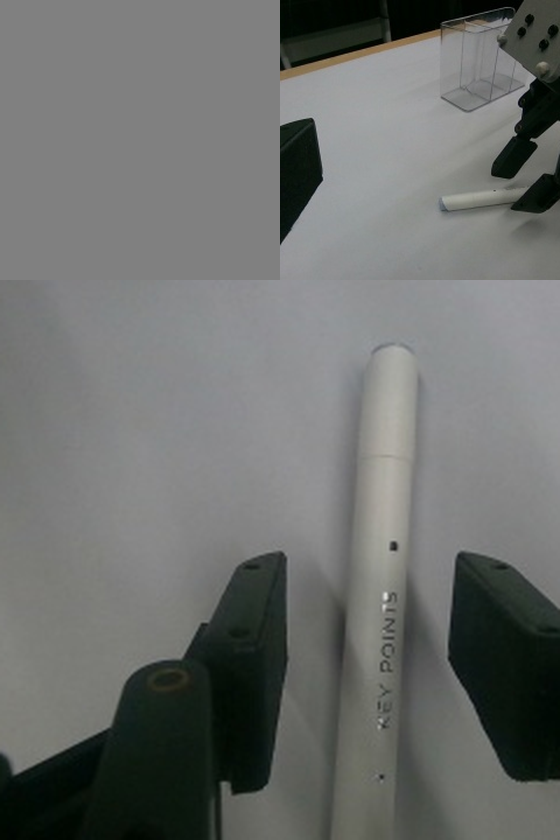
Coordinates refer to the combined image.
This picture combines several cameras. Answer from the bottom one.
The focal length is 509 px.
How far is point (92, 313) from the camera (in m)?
0.127
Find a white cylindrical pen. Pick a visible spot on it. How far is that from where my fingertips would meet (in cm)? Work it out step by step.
Where the fingertips would meet: pixel (355, 589), depth ≈ 11.2 cm
White cylindrical pen: pixel (376, 596), depth ≈ 10.8 cm
Forward = object depth - fingertip depth = 10.8 - 11.2 = -0.4 cm
Right of the fingertips ≈ 0.4 cm
Down from the fingertips ≈ 0.1 cm
Straight-line distance = √(forward² + right² + down²) = √((-0.4)² + 0.4² + 0.1²) = 0.6 cm
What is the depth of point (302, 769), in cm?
11.2
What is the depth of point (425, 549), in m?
0.120
